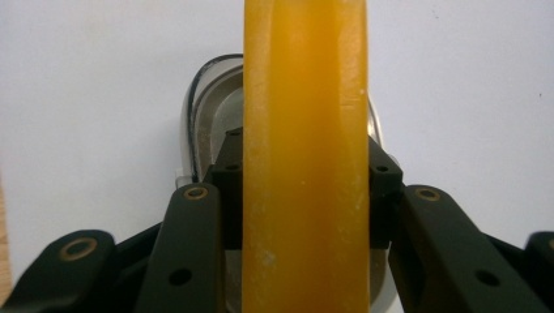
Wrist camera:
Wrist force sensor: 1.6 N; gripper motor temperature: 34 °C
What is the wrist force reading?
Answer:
The wrist force sensor reads 1.6 N.
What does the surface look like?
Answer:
It is a plain, white surface.
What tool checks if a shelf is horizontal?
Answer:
A spirit level
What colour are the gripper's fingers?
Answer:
The gripper's fingers are black.
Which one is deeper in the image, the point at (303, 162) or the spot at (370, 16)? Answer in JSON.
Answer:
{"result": "spot at (370, 16)"}
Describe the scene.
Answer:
A black gripper is on either side of a long orange-yellow bar that fills the middle of the view. Behind the bar is a rounded, metallic-looking container with a dark curved edge or wire on one side, on a white surface.
